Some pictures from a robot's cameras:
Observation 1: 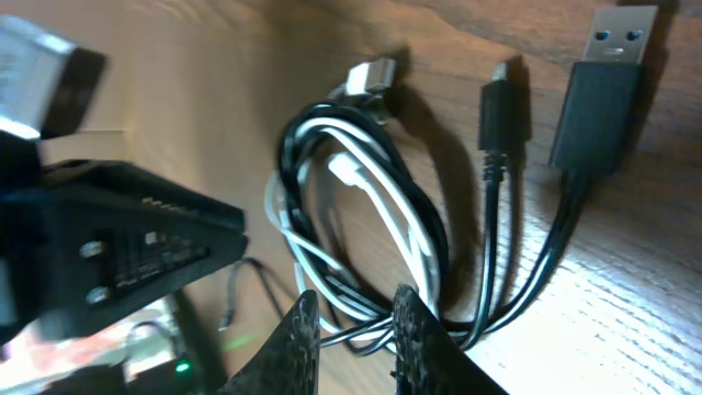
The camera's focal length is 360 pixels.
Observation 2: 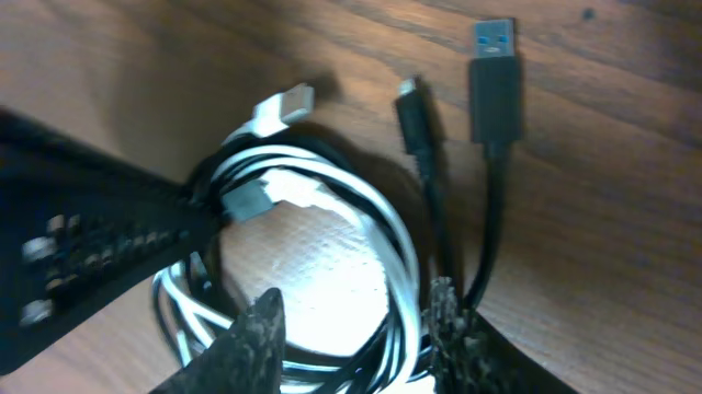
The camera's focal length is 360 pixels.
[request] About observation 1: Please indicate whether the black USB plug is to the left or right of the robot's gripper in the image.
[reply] right
